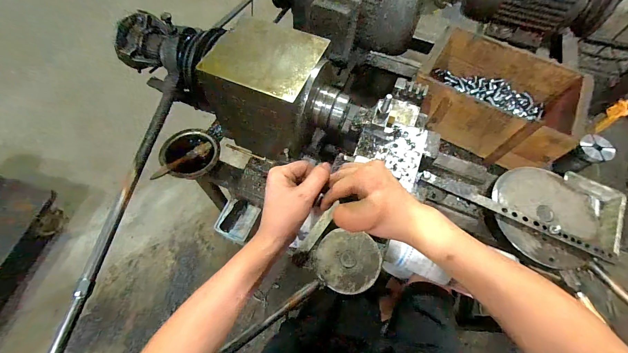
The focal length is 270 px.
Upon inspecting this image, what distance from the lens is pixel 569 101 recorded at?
26.63 inches

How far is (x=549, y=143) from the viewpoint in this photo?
590 millimetres

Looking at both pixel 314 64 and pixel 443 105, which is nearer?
pixel 314 64

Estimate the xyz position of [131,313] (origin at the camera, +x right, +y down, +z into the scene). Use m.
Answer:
(-0.758, 0.570, 1.137)

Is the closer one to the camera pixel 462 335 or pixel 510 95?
pixel 462 335

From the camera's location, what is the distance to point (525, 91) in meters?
0.75

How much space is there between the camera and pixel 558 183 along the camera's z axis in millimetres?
524

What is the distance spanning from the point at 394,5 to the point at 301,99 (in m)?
0.37

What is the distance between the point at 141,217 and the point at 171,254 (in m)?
0.28

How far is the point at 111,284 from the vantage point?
1.17 metres

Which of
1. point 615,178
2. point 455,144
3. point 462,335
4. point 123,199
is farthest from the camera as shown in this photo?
point 615,178

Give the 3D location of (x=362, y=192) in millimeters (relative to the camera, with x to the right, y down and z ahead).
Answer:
(49, 17, 275)

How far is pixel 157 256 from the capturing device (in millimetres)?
1264

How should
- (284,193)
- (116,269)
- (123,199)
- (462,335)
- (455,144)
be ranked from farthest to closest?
(116,269), (455,144), (462,335), (123,199), (284,193)

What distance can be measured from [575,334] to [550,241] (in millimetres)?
288

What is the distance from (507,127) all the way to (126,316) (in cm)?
147.9

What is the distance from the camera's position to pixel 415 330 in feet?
1.83

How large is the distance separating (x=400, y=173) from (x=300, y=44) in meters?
0.28

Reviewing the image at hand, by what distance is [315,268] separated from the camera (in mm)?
421

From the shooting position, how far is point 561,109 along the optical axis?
2.282 ft

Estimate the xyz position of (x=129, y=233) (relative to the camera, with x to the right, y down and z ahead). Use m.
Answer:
(-0.883, 0.275, 1.308)

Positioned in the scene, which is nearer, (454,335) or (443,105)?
(454,335)

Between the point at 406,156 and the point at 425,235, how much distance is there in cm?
23.5
